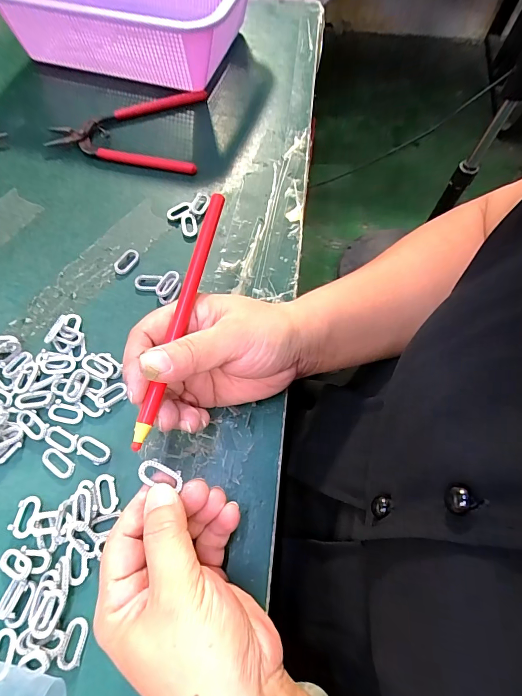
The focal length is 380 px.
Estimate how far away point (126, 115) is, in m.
0.375
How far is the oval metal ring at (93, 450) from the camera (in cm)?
25.7
